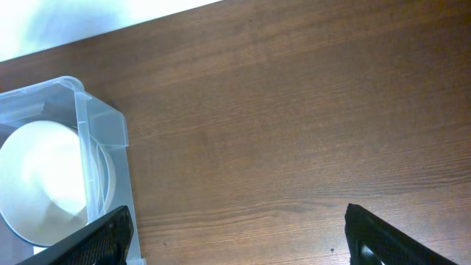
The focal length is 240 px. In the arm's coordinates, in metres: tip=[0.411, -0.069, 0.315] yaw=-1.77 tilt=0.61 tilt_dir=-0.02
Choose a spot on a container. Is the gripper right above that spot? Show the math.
Container: at (54, 100)
Spot straight below the gripper: (257, 183)
Error right in the image: about -0.320 m
Error up in the image: about 0.131 m
Image right, in the arm's axes = (cos(yaw), sin(yaw)) = (cos(-1.77), sin(-1.77)) = (-0.198, -0.980)
Image up, in the arm's axes = (-sin(yaw), cos(yaw)) = (0.980, -0.198)
Move = error right * image right + error up * image up = -0.320 * (-0.198, -0.980) + 0.131 * (0.980, -0.198) = (0.192, 0.288) m
Goal = tip + move = (0.411, -0.069) + (0.192, 0.288) = (0.603, 0.219) m
Length of the move = sqrt(0.192^2 + 0.288^2) = 0.346 m
Lined up (within 0.02 m)? 0.346 >= 0.02, so no
